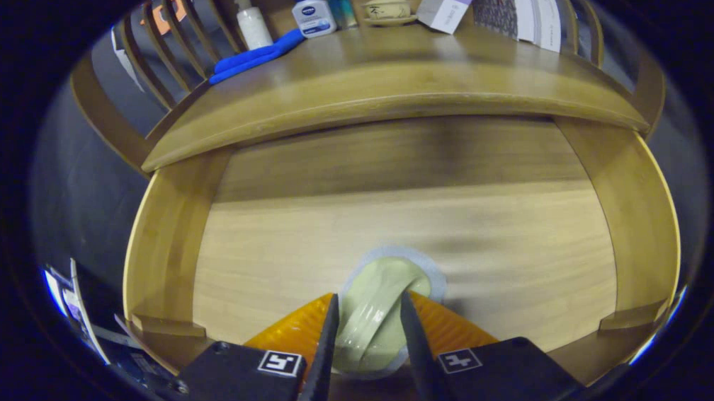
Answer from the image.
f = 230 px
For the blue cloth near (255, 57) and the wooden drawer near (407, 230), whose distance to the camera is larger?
blue cloth
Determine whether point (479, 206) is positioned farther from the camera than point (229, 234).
no
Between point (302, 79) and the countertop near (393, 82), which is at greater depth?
point (302, 79)
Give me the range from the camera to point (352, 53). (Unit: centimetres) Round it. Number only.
18
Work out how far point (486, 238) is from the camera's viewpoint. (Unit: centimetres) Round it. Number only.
18
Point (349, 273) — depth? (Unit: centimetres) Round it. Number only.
19
